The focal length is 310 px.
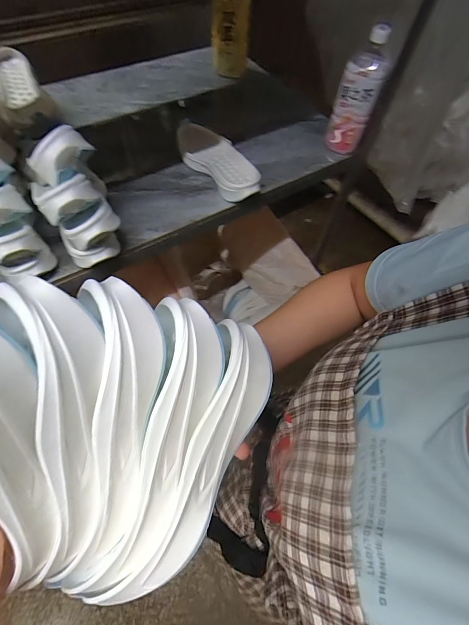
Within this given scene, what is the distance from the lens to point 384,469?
20.3cm

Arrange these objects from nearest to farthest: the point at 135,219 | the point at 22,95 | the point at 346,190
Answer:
the point at 135,219, the point at 22,95, the point at 346,190

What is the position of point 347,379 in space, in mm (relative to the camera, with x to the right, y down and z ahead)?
(84, 50, 233)

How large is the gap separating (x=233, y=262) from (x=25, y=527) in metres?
1.307

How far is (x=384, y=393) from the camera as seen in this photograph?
217 millimetres

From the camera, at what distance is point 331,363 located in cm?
25.9

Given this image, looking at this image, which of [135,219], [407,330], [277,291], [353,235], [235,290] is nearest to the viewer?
[407,330]

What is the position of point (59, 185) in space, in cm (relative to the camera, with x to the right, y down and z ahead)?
(-23.5, -17.1, 41.8)

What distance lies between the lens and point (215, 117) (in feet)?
2.679

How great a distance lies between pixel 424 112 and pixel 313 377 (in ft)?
2.433

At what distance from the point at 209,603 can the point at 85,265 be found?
1219mm

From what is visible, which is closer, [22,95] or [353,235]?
[22,95]

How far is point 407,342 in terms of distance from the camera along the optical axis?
22.4 centimetres

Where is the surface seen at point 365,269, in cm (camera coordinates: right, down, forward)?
(16.5, -5.4, 39.2)

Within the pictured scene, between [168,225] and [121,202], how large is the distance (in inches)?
4.57

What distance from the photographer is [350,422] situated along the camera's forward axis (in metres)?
0.215

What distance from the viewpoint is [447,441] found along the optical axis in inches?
7.04

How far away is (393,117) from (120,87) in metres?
0.719

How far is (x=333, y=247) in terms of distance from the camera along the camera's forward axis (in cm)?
186.9

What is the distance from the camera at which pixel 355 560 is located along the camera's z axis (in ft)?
0.573

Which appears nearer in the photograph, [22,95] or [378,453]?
[378,453]

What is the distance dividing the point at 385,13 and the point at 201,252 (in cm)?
89.9
